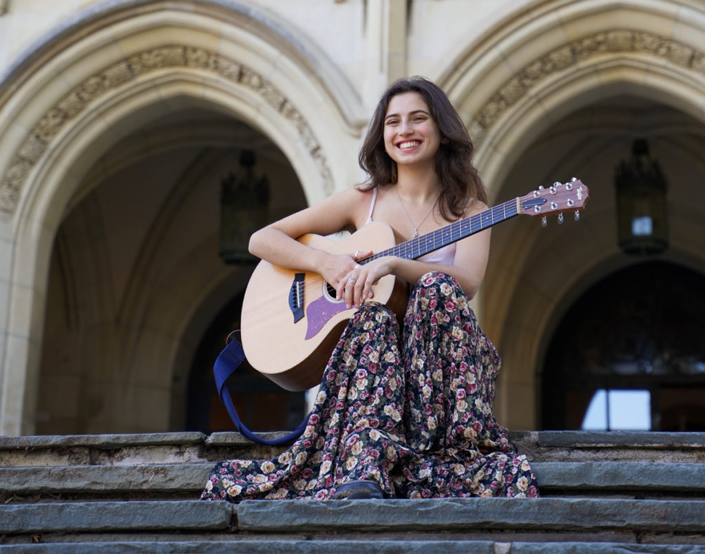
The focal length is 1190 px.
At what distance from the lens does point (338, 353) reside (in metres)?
3.23

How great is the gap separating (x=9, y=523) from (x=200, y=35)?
4659mm

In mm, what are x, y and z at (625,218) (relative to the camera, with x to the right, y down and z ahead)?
(1788, -386, 7797)

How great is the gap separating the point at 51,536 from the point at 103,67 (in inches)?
186

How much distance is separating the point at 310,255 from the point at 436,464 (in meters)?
0.78

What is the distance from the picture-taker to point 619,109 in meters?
8.44

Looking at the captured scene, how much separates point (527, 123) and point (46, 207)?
2.93 meters

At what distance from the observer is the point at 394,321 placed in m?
3.26

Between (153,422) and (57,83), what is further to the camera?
(153,422)

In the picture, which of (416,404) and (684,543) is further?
(416,404)

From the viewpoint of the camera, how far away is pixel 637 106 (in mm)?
8422

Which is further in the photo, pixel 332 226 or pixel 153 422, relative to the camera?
pixel 153 422

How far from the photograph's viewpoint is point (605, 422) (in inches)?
380

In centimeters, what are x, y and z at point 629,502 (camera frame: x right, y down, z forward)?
(63, 51, 272)

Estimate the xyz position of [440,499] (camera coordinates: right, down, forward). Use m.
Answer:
(0.20, 0.52, 2.76)

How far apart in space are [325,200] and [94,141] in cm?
394

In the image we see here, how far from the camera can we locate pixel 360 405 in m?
3.16

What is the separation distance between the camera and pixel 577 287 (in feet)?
32.4

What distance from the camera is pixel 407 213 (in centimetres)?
368

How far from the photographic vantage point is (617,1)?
6.59 meters

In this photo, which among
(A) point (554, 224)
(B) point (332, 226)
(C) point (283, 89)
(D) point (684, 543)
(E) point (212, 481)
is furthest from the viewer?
(A) point (554, 224)

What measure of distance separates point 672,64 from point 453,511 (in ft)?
15.1

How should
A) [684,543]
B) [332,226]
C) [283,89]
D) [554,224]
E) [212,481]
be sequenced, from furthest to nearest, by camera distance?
1. [554,224]
2. [283,89]
3. [332,226]
4. [212,481]
5. [684,543]
